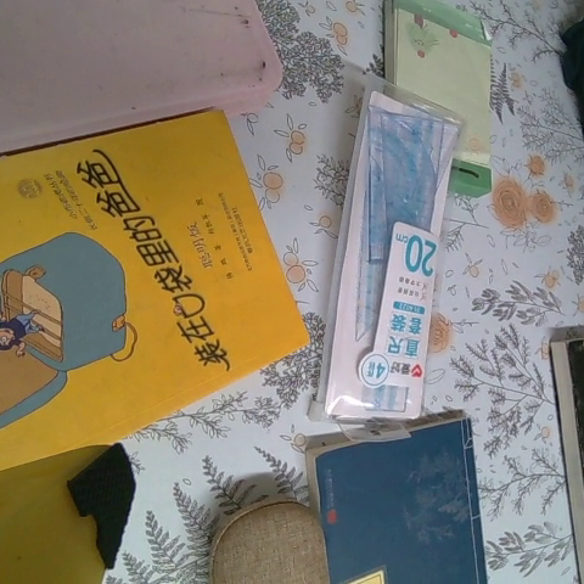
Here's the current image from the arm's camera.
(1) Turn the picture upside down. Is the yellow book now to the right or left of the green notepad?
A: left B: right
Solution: B
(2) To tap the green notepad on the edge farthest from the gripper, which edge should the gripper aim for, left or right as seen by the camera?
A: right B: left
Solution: A
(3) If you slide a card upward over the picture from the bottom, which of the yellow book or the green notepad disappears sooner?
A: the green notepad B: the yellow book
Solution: B
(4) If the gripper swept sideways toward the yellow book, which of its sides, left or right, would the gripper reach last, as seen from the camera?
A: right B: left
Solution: B
